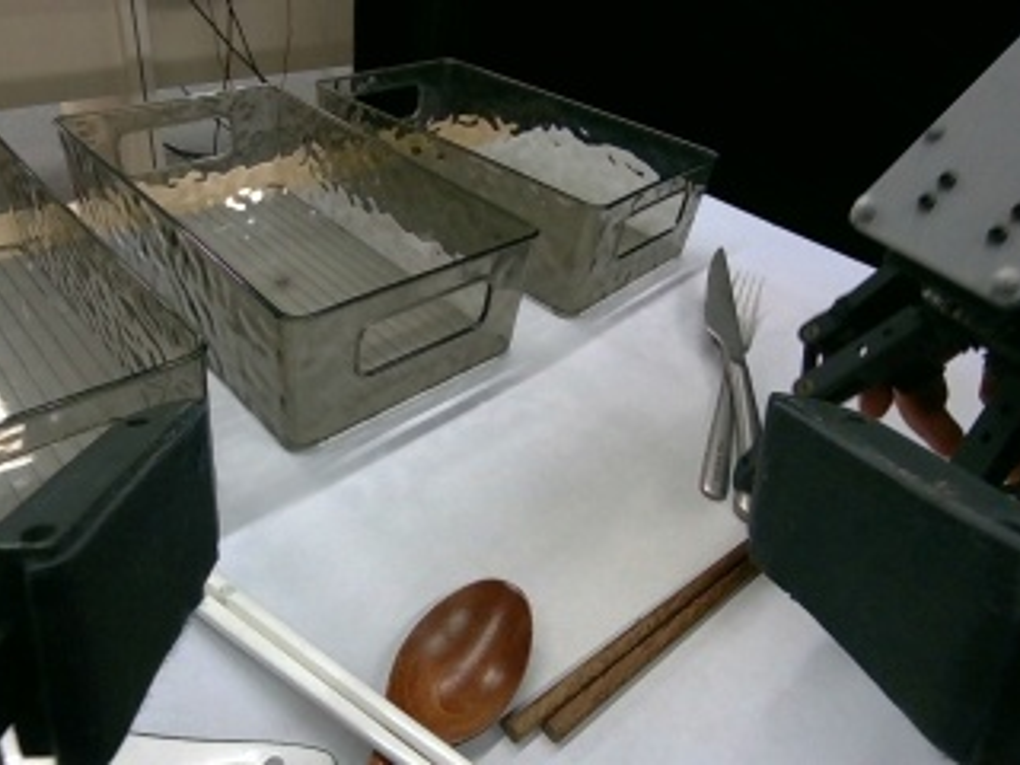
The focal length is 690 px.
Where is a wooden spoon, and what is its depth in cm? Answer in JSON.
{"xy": [460, 661], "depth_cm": 23.3}
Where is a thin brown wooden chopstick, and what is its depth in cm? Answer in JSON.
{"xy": [521, 725], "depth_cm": 23.2}
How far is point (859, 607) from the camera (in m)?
0.081
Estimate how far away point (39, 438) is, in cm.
22.2
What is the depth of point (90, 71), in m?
1.341
